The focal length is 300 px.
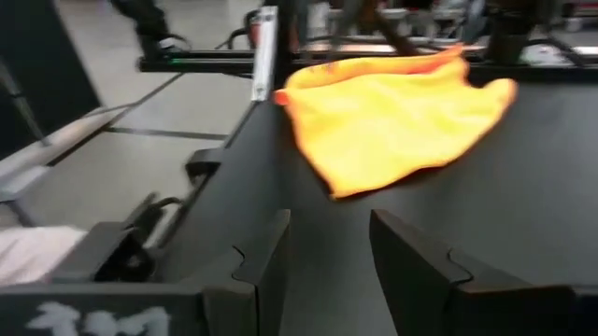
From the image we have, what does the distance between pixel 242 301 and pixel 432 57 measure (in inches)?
18.44

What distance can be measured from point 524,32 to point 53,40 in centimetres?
257.6

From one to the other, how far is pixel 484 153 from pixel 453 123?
0.158 feet

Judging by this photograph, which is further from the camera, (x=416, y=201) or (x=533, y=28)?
(x=533, y=28)

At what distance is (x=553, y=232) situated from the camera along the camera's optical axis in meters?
0.23

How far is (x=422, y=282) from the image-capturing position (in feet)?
0.23

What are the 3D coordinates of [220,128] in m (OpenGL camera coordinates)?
(-0.544, 0.280, -2.054)

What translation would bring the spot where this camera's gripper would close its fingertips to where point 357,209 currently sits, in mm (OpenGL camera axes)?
(38, -16, -146)

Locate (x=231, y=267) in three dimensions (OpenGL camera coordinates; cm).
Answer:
(-1.4, -2.1, -6.3)

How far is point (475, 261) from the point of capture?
0.217ft

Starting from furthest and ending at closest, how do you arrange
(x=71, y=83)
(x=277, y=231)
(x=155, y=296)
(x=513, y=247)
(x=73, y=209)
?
(x=71, y=83) > (x=73, y=209) > (x=513, y=247) > (x=277, y=231) > (x=155, y=296)

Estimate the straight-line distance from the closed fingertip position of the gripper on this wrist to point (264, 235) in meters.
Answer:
0.04

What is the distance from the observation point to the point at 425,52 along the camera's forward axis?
18.10 inches

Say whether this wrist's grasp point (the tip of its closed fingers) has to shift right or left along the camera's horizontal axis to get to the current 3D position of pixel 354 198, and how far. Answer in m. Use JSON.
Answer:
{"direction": "right", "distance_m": 0.038}

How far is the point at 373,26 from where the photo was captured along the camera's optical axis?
18.12 inches

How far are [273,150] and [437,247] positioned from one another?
0.867ft

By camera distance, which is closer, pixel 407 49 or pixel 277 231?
pixel 277 231

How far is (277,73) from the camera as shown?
48.6cm

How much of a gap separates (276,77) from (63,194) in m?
1.68

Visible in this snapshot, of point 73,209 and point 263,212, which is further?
point 73,209

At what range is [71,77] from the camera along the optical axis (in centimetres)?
210.8

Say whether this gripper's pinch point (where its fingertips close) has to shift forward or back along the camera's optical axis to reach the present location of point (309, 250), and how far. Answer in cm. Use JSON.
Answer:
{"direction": "forward", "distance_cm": 11.5}

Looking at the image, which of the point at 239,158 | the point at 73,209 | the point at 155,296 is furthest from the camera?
the point at 73,209

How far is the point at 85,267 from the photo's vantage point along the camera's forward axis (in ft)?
0.53

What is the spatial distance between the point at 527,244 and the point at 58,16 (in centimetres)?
274.6

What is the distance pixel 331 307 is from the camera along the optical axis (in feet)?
0.62

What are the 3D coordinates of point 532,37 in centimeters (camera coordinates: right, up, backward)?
(37.1, 21.0, -47.5)
